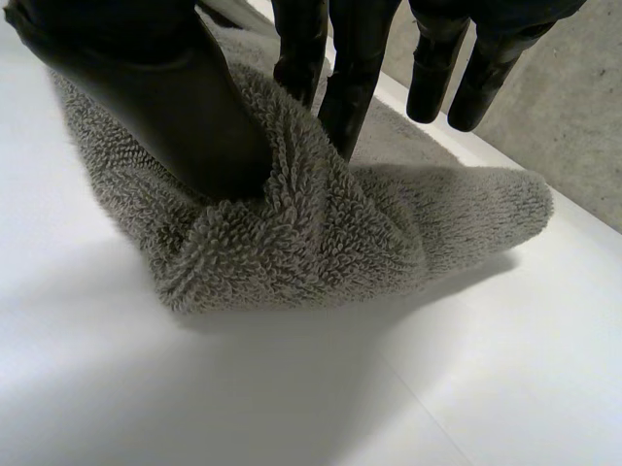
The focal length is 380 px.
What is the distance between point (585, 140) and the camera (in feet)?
1.728

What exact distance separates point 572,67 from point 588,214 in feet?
0.679

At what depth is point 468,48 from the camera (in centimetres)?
62.4

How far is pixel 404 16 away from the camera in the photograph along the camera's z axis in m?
0.694

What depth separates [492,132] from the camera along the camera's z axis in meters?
0.611

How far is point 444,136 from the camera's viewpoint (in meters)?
0.541

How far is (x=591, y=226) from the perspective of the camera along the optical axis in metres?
0.461

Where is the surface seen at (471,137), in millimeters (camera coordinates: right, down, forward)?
(259, -146, 601)

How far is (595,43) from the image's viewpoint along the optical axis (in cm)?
50.8

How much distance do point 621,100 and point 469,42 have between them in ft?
0.775

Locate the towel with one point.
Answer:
(321, 234)

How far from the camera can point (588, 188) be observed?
1.738ft

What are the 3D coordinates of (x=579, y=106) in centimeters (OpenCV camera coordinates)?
(37.8, -17.2, 52.7)
